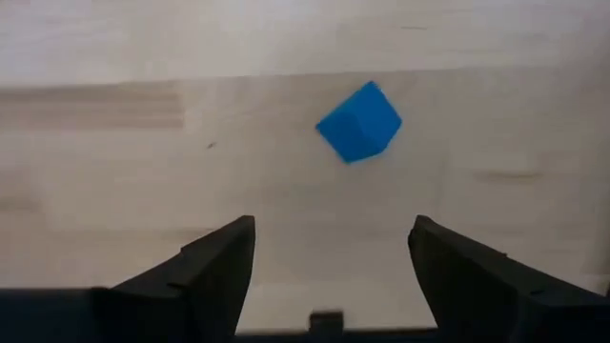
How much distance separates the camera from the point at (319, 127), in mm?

175 mm

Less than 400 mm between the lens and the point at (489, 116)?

yes

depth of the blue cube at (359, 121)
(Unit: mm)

170 mm

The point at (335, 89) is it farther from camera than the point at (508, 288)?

yes

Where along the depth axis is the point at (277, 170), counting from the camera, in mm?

188 mm

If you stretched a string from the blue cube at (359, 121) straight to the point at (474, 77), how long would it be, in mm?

65 mm

